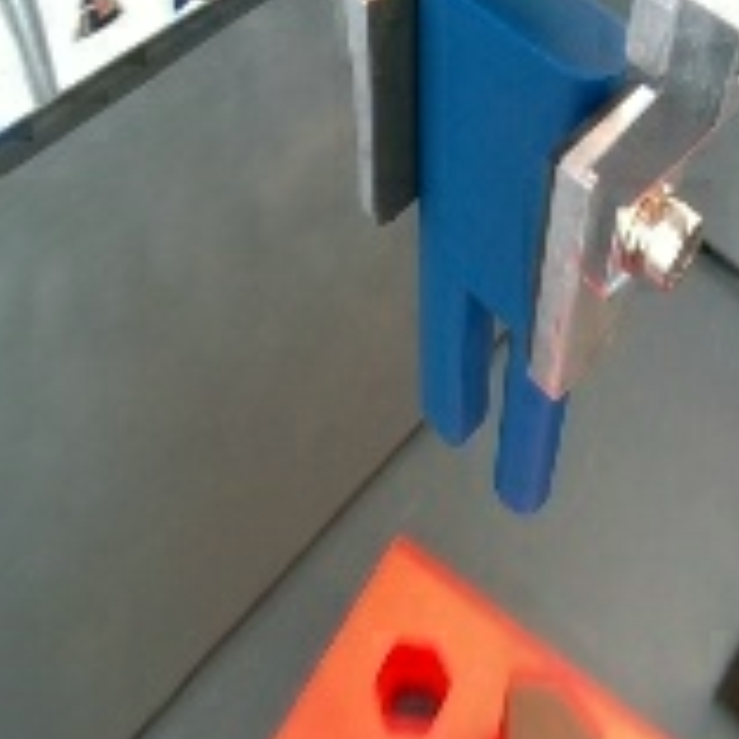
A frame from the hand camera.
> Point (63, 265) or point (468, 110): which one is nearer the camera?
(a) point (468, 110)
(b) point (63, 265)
a
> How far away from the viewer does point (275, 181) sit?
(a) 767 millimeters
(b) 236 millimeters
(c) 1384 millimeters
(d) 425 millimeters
d
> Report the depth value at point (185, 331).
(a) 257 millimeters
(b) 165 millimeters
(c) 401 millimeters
c
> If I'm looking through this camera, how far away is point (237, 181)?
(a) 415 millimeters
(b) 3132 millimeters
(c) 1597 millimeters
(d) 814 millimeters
a
